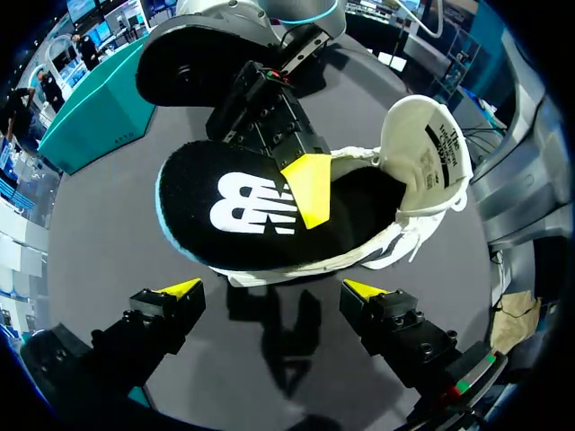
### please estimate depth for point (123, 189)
I'd estimate 22 cm.

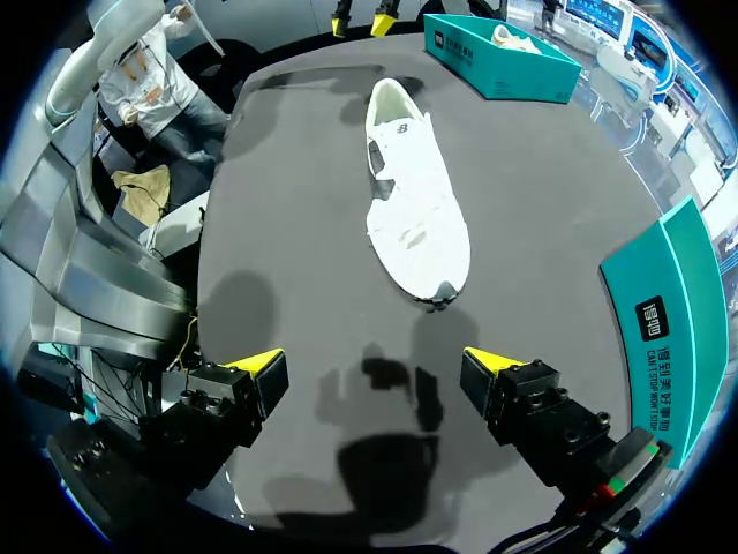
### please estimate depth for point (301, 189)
I'd estimate 36 cm.

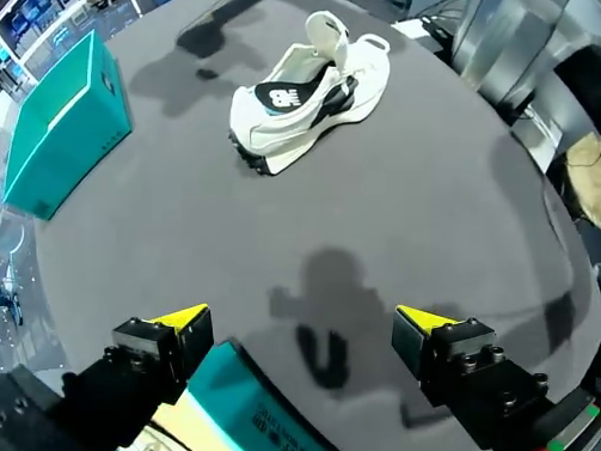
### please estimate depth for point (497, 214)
I'd estimate 31 cm.

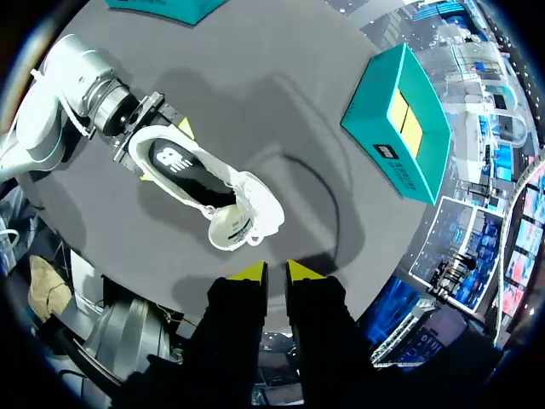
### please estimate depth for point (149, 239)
I'd estimate 30 cm.

